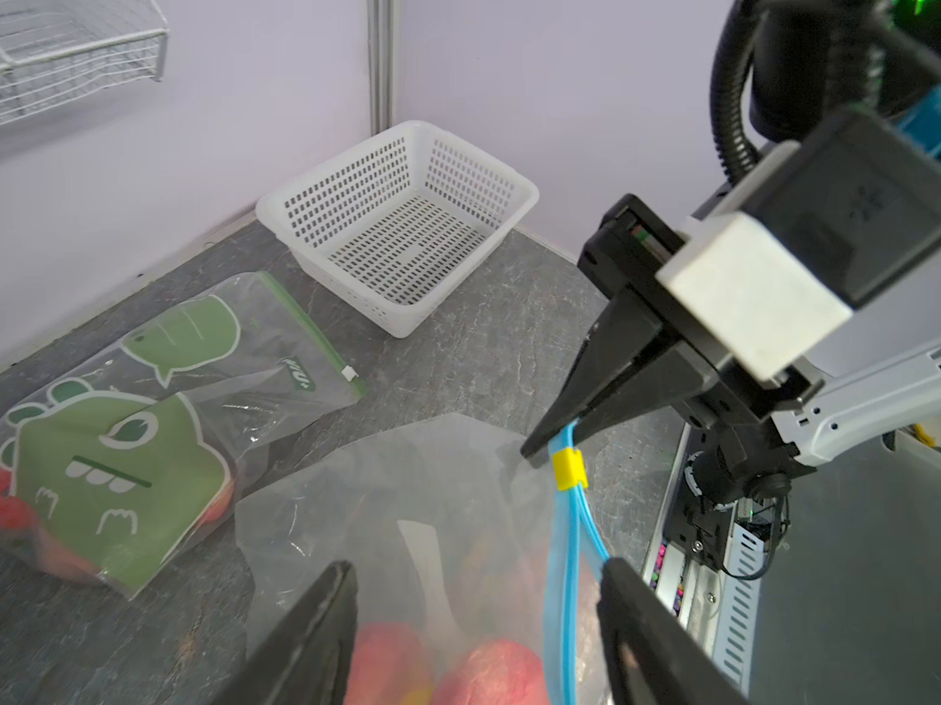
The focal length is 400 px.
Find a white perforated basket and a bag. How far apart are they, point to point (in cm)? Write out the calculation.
White perforated basket: pixel (391, 220), depth ≈ 69.3 cm
Bag: pixel (108, 472), depth ≈ 33.8 cm
Offset in the image plane ≈ 35.1 cm
Depth offset = 69.3 - 33.8 = 35.5 cm
Straight-line distance = √(offset in the image plane² + depth offset²) = √(35.1² + 35.5²) = 49.9 cm
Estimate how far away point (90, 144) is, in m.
0.46
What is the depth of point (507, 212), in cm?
68.0
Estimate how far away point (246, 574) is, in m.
0.39
